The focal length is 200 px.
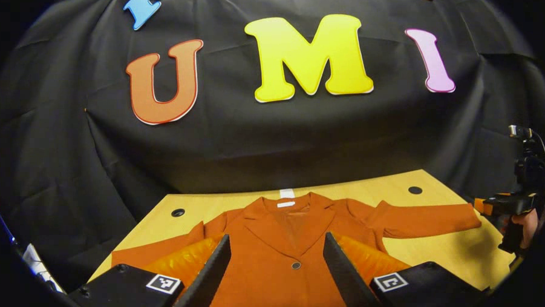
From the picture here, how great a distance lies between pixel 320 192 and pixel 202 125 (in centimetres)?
46.4

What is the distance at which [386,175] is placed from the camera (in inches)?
25.71

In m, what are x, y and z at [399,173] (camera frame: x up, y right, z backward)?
(-0.089, 0.510, -0.653)

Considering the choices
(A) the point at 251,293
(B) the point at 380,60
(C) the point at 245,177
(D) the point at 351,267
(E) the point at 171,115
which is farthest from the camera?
(C) the point at 245,177

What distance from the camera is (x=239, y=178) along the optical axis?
661mm

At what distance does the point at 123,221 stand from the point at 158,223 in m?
0.32

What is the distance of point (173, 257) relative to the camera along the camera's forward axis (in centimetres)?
9.6

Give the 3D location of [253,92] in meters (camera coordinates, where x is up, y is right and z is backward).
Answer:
(0.198, -0.056, -0.529)

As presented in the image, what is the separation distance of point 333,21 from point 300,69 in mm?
221

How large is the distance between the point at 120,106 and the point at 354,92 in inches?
32.08

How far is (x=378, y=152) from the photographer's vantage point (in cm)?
59.1

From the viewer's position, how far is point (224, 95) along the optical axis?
535mm

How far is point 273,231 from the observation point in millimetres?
466

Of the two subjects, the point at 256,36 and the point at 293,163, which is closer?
the point at 256,36

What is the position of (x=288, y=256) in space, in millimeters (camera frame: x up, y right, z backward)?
(-259, 35, -372)

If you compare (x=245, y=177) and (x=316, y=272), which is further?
(x=245, y=177)

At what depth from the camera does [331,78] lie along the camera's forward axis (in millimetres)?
490

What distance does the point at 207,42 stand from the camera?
19.41 inches

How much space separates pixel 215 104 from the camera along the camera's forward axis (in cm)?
54.4

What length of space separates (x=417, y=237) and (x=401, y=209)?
128mm

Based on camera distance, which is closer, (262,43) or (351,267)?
(351,267)

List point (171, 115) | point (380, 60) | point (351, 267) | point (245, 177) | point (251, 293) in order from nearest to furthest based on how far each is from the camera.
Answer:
point (351, 267) < point (251, 293) < point (380, 60) < point (171, 115) < point (245, 177)

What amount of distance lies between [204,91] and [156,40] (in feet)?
1.10
